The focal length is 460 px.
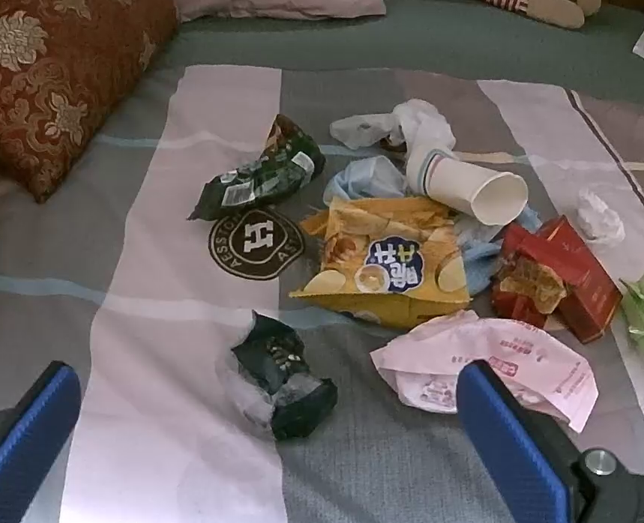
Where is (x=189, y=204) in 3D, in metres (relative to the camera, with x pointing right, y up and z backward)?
(-0.115, 0.050, -0.386)

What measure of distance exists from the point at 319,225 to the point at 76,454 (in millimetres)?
222

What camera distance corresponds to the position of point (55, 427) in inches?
3.41

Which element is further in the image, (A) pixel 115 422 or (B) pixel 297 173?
(B) pixel 297 173

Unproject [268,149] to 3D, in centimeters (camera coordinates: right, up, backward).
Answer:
(-4.4, 9.4, -37.9)

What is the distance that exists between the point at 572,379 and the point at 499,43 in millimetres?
681

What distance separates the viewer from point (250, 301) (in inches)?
12.79

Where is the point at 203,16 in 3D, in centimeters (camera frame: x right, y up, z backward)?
(-19.9, 42.9, -70.9)

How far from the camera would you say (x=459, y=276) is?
283mm

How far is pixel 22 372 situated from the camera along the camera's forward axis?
26.3 cm

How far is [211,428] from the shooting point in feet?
0.841

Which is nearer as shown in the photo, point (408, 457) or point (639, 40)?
point (408, 457)

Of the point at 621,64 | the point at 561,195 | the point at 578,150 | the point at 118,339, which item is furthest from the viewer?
the point at 621,64

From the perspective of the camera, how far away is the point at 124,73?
46.6cm

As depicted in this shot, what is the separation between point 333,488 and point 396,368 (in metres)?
0.077

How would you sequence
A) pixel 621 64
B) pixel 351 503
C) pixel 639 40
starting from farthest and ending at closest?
pixel 639 40, pixel 621 64, pixel 351 503

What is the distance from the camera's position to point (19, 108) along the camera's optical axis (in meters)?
0.347

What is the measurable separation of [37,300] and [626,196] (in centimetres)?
59.2

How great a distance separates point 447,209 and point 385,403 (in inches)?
6.16

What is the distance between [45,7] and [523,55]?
28.57 inches

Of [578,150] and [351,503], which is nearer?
[351,503]

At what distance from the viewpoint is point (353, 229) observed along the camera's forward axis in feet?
0.996

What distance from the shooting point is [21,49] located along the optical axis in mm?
338
